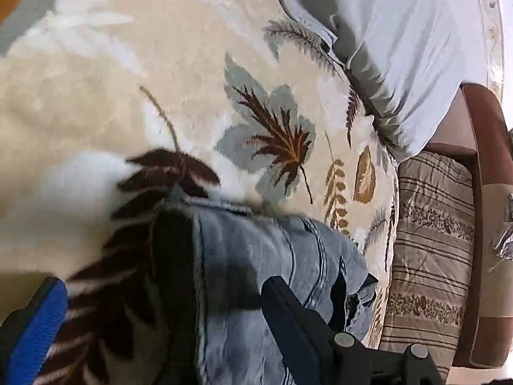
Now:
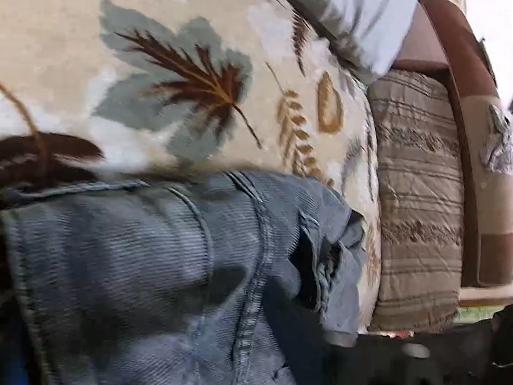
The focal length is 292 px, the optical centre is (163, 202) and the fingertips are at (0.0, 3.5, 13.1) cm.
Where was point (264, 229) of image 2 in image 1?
[322, 262]
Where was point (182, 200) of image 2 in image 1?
[280, 229]
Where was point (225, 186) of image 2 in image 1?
[300, 226]
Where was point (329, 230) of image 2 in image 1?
[351, 283]
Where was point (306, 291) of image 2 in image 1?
[334, 321]
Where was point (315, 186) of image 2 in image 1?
[349, 243]
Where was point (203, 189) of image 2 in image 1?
[288, 225]
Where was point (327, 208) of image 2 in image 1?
[354, 264]
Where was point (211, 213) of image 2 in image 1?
[296, 242]
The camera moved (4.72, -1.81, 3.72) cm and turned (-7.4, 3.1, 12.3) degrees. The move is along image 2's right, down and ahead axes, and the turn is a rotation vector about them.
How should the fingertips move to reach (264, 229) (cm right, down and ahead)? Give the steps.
In image 1: (322, 262)
Lens distortion: too large to triangulate
Estimated depth ≈ 13.1 cm
Right of the camera ≈ 4.7 cm
Down from the camera ≈ 1.3 cm
Offset = (right, down, depth) - fingertips = (4.7, 1.3, 13.1) - (0.0, 3.5, 13.1) = (4.7, -2.2, 0.0) cm
Between the fingers? no
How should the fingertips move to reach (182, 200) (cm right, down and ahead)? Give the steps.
In image 1: (280, 229)
Lens distortion: too large to triangulate
Estimated depth ≈ 11.4 cm
Right of the camera = (x - centre x) · depth / focal length = (182 - 163) · 11.4 / 292 = 0.7 cm
Down from the camera = (y - centre y) · depth / focal length = (200 - 202) · 11.4 / 292 = -0.1 cm
Offset = (right, down, depth) - fingertips = (0.7, -0.1, 11.4) - (0.0, 3.5, 13.1) = (0.7, -3.6, -1.7) cm
Between the fingers? no
